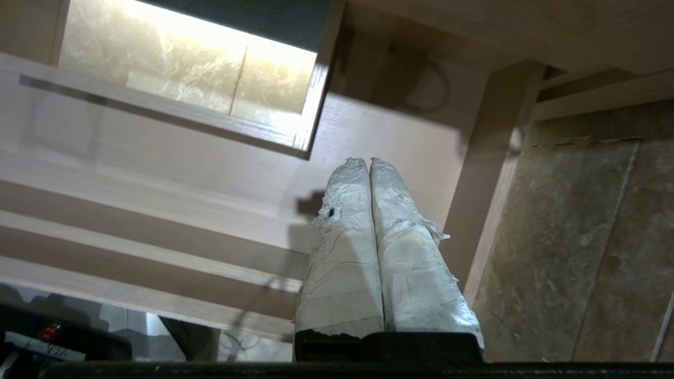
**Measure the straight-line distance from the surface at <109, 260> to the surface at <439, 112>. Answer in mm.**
approximately 505 mm

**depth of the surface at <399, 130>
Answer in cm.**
approximately 55.0 cm

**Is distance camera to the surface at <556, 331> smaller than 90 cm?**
yes

